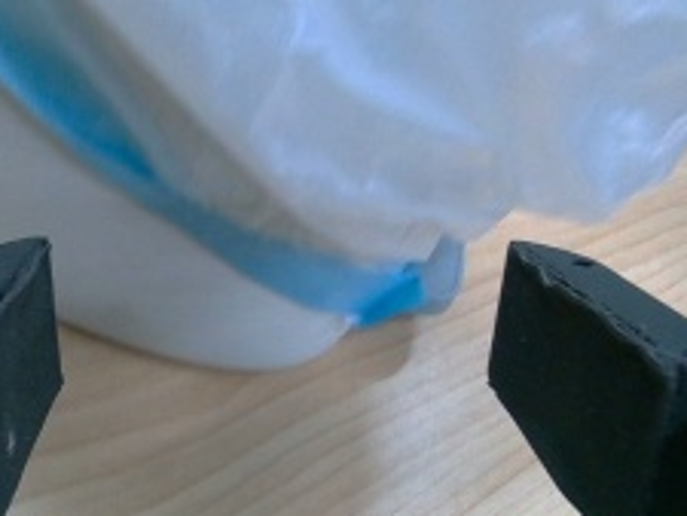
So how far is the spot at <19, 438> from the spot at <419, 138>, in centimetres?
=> 8.8 cm.
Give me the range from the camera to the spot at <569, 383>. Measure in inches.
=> 3.8 in.
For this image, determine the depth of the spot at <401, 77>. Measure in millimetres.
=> 121 mm.
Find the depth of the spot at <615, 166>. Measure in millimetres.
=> 148 mm.
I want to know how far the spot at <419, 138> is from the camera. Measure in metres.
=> 0.131 m.
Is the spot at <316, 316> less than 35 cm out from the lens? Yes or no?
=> Yes.
